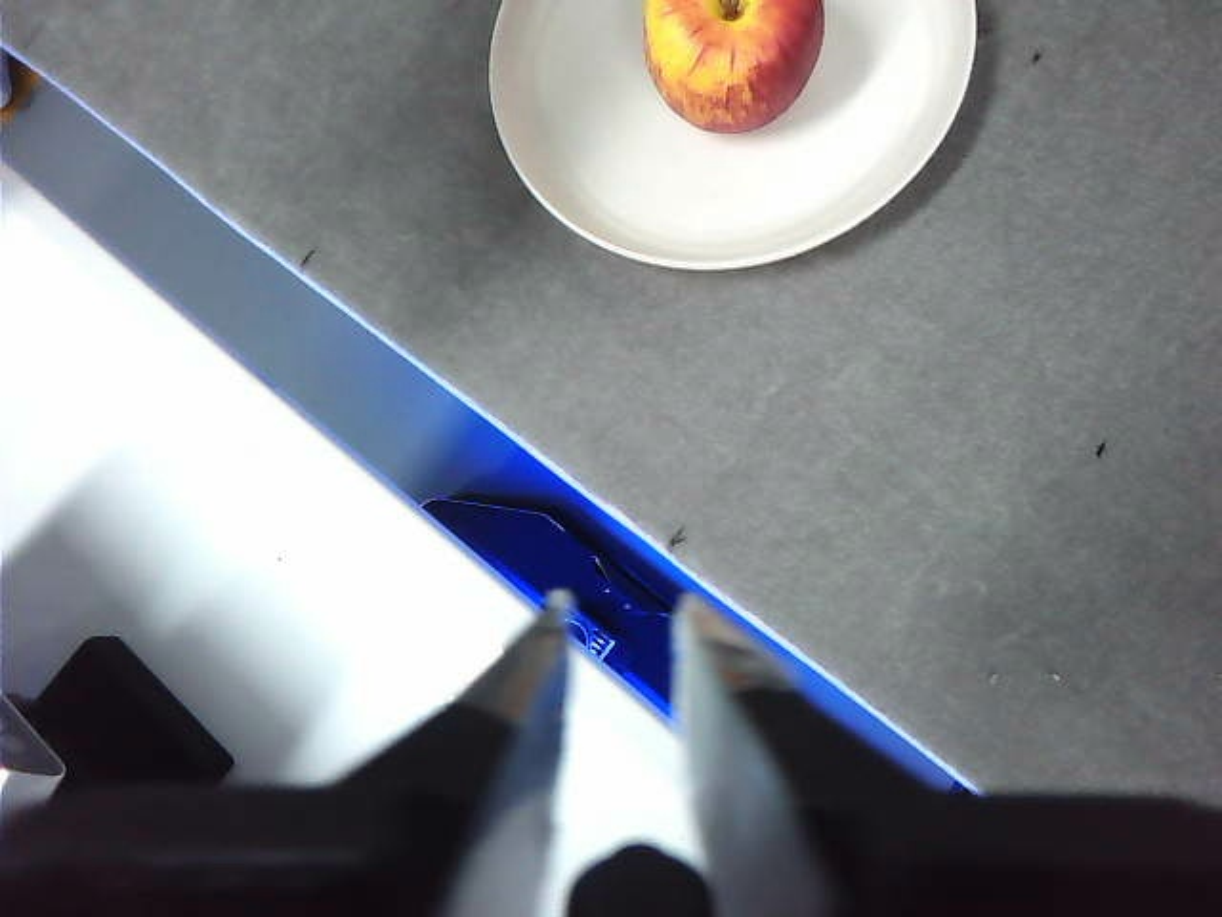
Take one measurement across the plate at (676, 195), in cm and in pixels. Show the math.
True span ≈ 18.1 cm
Opposite edges: (501, 134), (944, 134)
Span in the image = 944 - 501 = 443 px
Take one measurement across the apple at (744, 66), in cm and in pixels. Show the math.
True span ≈ 6.3 cm
Opposite edges: (648, 66), (814, 66)
Span in the image = 814 - 648 = 166 px
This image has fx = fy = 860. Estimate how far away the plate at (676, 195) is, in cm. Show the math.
Depth = focal length · true span / span in the image = 860 · 18.1 / 443 = 35.1 cm
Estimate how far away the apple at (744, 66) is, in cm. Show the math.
Depth = focal length · true span / span in the image = 860 · 6.3 / 166 = 32.6 cm
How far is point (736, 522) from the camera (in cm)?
34.5
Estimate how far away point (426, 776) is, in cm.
8.1
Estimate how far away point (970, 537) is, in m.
0.33
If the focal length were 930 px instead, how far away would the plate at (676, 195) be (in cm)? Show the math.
Depth = focal length · true span / span in the image = 930 · 18.1 / 443 = 38.0 cm
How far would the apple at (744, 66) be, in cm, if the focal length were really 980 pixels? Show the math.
Depth = focal length · true span / span in the image = 980 · 6.3 / 166 = 37.2 cm
